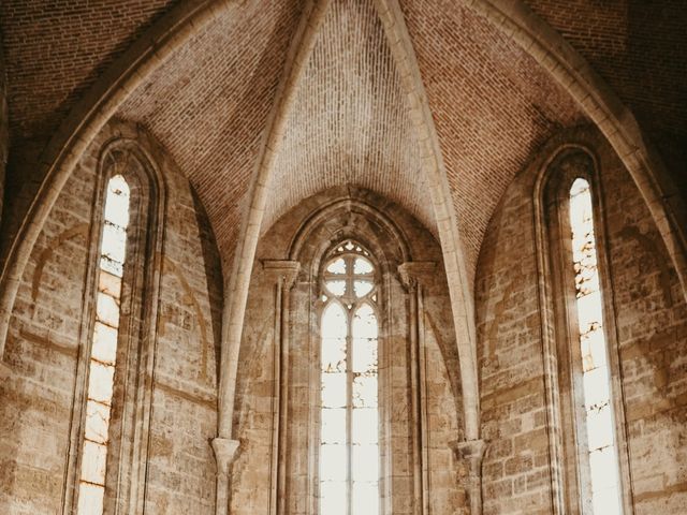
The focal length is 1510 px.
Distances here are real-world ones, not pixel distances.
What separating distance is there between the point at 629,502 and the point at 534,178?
4.50 meters

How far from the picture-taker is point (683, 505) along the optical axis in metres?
15.4

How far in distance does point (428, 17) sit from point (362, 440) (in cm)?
521

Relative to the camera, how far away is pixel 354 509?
59.7 feet

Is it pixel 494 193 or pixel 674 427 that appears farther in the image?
pixel 494 193

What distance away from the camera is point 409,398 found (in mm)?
18578

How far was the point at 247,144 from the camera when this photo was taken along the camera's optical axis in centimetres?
1873

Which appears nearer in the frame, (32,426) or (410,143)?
(32,426)

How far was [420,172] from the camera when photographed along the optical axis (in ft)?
63.0

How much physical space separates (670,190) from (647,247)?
1.04 meters

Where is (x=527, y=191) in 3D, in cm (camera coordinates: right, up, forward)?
(228, 82, 1862)

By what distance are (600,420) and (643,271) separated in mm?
1736

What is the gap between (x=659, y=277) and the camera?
16.6 m

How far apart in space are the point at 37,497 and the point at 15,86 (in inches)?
179

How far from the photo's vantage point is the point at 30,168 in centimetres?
1656

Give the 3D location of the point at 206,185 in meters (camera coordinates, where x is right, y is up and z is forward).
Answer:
(-1.73, 0.91, 19.02)

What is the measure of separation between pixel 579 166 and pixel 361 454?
14.4 feet

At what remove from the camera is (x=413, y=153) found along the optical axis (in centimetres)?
1914

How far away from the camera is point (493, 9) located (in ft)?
54.3

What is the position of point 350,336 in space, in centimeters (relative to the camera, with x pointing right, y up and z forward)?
(9, -101, 1923)
